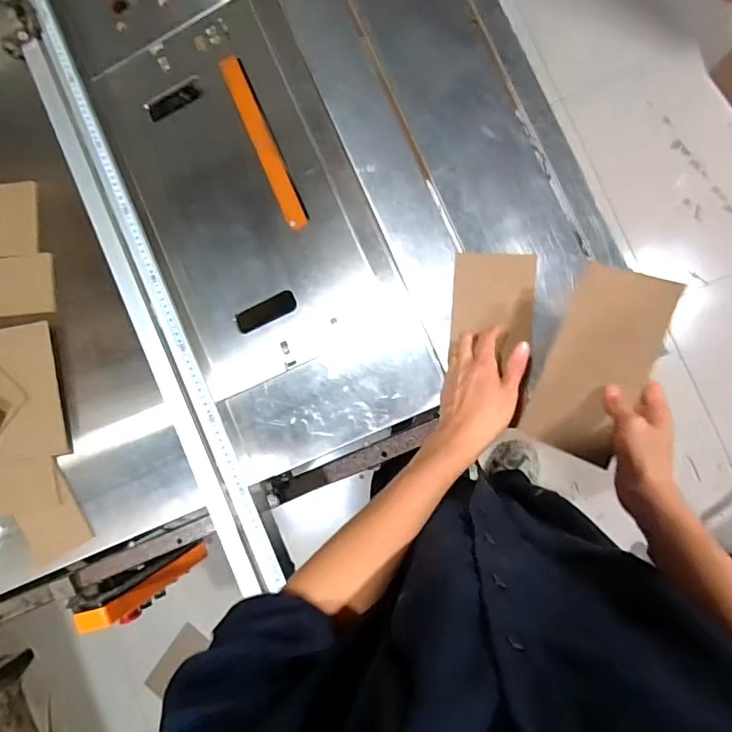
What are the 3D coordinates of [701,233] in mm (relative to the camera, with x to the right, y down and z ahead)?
(849, -334, 1275)

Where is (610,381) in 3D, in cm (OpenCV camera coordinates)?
(25.2, 1.6, 52.0)

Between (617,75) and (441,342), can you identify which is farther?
(617,75)

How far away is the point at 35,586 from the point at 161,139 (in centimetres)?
69.8

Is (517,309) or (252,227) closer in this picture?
(517,309)

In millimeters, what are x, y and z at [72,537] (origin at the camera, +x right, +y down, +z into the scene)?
(-429, 251, 736)

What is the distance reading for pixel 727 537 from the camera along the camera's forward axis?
1272 millimetres

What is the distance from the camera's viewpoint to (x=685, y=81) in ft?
4.067

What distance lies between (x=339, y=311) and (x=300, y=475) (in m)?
0.254

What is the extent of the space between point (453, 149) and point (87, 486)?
67.9 centimetres

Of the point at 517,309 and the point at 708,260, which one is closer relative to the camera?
the point at 517,309

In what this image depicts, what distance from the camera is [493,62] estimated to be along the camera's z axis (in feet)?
2.054

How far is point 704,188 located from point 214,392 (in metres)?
1.289

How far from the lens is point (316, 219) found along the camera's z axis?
0.673 meters

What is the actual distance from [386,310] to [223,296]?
8.92 inches

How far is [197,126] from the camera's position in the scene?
707 millimetres

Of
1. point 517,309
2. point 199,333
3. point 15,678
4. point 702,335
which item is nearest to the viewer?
point 517,309

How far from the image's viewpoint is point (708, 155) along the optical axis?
1.243 metres

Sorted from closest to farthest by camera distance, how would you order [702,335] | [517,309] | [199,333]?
1. [517,309]
2. [199,333]
3. [702,335]

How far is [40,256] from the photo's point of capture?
73.1cm

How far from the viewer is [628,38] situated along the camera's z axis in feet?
4.305

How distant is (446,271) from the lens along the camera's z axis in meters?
0.641

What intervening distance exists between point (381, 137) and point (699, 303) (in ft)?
3.484
